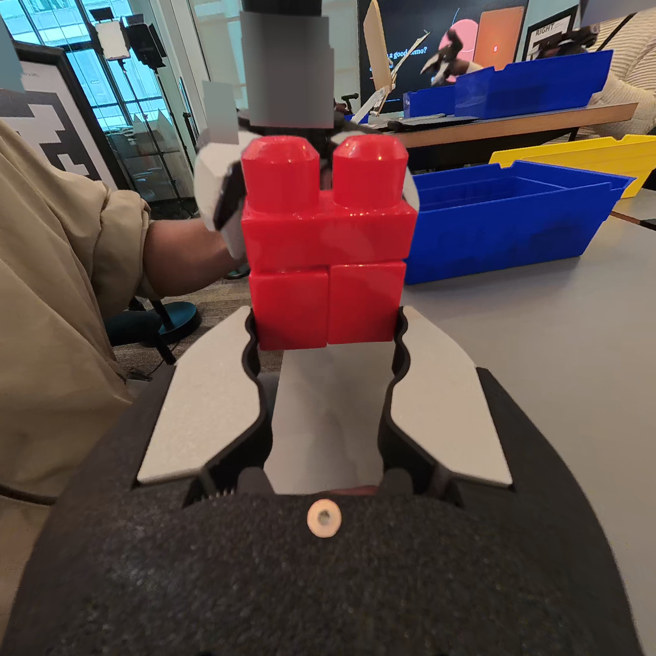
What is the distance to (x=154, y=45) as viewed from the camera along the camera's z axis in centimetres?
259.1

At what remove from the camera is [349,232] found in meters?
0.10

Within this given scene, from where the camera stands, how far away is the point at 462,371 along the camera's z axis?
3.44 inches

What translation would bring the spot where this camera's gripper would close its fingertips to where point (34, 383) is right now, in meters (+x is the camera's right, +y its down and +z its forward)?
(-0.235, 0.054, 0.078)

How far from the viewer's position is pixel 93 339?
295 millimetres

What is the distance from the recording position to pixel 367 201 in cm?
9.7

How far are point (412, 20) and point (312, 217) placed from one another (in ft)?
13.71

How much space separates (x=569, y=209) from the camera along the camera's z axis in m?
0.34

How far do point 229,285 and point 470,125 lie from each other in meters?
1.86

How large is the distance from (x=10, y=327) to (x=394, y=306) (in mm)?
293

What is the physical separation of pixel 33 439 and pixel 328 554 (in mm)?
300

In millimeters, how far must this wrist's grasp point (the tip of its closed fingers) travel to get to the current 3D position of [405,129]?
736

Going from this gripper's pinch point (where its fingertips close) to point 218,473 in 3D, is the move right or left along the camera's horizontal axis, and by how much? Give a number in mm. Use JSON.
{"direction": "left", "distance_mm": 25}

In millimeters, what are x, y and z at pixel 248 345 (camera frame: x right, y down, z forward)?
(-28, 6, 98)

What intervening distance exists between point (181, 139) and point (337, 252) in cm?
501.7

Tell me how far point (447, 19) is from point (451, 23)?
6.0 cm

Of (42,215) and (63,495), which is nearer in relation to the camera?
(63,495)

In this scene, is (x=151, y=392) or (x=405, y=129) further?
(x=405, y=129)

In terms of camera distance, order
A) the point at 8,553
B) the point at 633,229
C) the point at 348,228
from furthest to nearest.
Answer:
the point at 633,229, the point at 8,553, the point at 348,228

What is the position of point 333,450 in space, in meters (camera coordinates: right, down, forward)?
(0.005, 0.094, 0.210)

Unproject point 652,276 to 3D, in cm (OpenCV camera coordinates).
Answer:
(40.9, -6.5, 34.7)

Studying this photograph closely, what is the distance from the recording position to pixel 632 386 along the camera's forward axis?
0.23 m

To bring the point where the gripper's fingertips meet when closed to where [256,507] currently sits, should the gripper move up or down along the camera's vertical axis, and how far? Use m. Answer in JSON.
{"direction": "down", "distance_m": 0.042}

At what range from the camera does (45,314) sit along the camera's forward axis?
240 mm

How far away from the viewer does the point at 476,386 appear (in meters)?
0.08

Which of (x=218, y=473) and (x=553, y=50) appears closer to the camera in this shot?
(x=218, y=473)

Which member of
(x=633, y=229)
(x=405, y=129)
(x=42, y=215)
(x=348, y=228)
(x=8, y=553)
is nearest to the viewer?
(x=348, y=228)
